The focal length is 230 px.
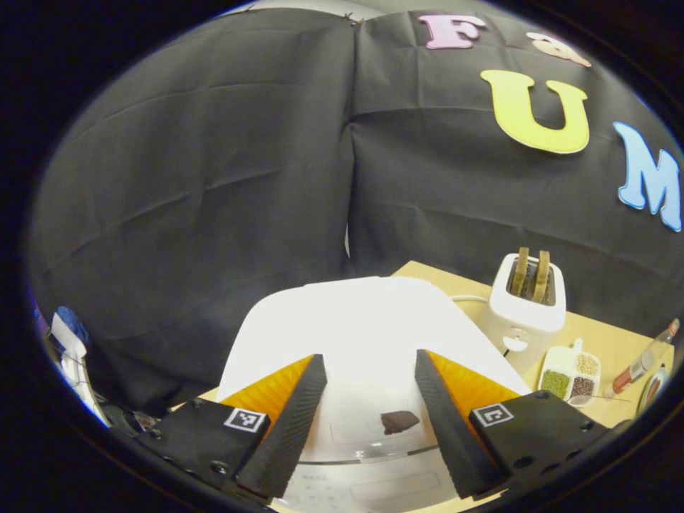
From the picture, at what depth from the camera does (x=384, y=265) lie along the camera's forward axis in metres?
0.908

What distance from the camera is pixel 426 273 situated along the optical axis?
0.687 meters

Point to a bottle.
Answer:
[640,363]

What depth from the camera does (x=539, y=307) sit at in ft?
0.776

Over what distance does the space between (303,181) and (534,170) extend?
0.723 meters

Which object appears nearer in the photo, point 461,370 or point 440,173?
point 461,370

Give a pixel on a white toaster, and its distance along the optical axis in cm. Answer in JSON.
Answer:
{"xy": [526, 303], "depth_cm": 25.1}

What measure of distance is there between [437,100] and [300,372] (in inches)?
31.30

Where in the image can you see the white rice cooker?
(363, 335)

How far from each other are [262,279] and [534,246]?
89.9 centimetres

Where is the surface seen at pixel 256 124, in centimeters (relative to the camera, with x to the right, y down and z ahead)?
(-28.3, -47.0, 56.6)

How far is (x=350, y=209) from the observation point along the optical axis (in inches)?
35.91

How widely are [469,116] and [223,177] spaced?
0.757 meters

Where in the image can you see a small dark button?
(400, 422)

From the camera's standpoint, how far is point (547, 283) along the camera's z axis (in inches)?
11.71

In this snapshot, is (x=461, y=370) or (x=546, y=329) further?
(x=546, y=329)

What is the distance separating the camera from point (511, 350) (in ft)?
0.802

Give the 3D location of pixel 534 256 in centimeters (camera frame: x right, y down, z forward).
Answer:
(56.0, -0.4, 49.1)

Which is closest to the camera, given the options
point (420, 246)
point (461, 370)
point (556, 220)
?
point (461, 370)

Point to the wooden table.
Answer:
(612, 338)

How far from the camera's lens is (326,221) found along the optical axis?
83.6cm

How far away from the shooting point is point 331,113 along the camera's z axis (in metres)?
0.666
